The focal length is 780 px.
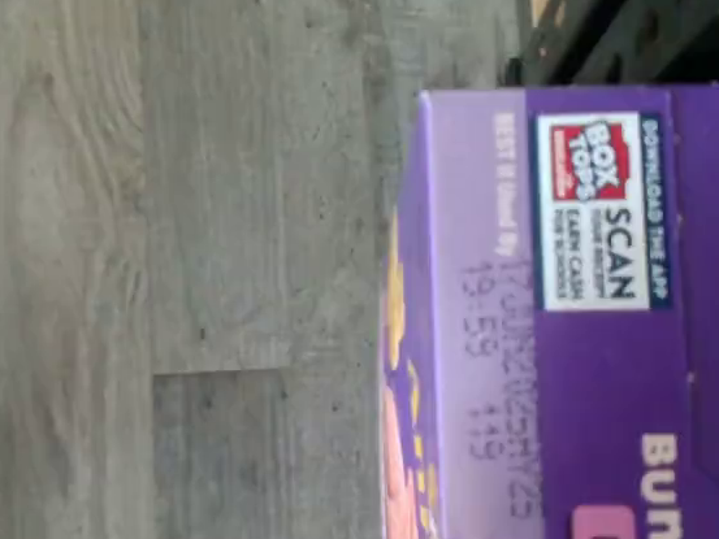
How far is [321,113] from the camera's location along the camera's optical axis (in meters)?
0.500

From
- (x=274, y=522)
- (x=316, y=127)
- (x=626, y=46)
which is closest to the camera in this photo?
(x=626, y=46)

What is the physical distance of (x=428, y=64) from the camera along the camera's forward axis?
505 mm

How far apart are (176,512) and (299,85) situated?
0.902 feet

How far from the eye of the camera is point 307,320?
0.483 metres

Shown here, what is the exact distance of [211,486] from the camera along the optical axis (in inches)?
18.49

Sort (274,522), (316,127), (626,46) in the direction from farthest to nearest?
1. (316,127)
2. (274,522)
3. (626,46)

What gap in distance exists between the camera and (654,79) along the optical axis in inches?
10.15

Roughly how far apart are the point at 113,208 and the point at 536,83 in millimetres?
265

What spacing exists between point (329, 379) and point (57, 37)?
279mm

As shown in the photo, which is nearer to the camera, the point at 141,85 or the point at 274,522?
the point at 274,522

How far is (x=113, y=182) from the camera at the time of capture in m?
0.495

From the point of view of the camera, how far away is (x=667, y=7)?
0.795ft

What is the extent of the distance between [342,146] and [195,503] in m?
0.237

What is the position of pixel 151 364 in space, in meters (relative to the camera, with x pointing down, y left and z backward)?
(0.058, 0.128, -0.480)

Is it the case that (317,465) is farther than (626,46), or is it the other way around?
(317,465)

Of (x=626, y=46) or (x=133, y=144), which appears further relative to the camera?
(x=133, y=144)

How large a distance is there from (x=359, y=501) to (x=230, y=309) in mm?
141

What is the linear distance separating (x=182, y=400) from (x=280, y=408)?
0.060 metres

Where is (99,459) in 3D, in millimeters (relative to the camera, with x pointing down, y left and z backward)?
(115, 157, -472)

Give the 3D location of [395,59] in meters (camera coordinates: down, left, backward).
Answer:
(-0.134, -0.023, -0.505)

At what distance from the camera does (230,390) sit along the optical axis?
18.78 inches

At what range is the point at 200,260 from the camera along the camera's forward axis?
488mm
